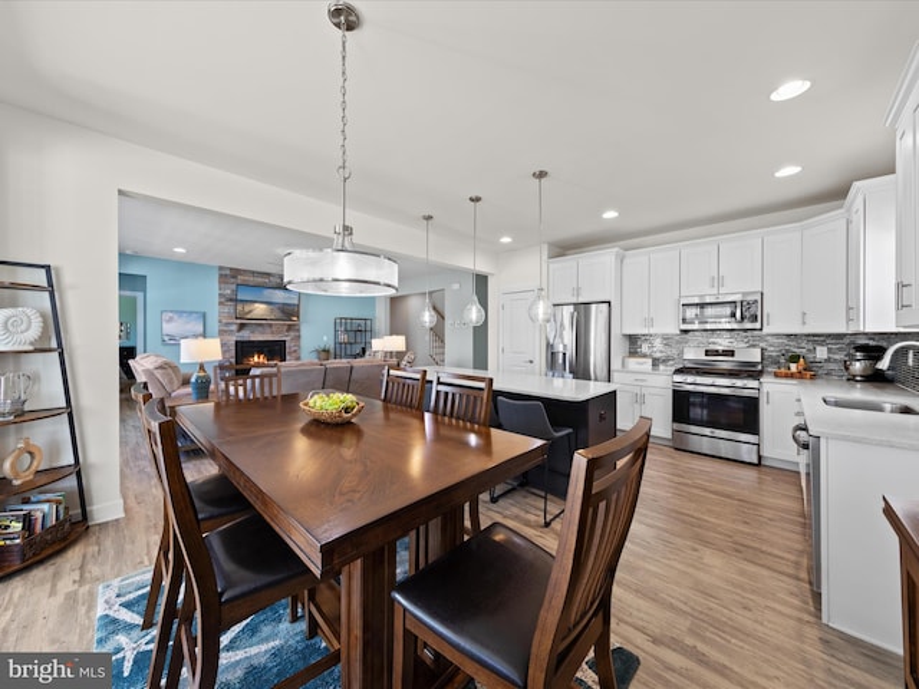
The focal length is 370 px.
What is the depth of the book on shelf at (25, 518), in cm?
209.2
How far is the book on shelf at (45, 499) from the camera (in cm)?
223.5
